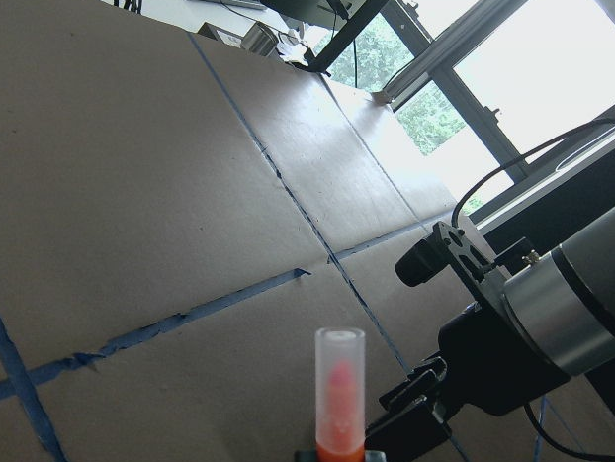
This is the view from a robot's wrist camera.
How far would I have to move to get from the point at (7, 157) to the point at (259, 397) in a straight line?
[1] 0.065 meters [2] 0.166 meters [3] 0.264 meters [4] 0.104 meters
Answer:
[3]
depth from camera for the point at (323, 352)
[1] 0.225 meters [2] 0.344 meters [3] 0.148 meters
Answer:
[3]
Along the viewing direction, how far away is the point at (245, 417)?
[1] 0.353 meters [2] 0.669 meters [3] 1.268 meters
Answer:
[1]
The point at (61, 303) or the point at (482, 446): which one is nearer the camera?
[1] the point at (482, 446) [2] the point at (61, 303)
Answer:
[2]
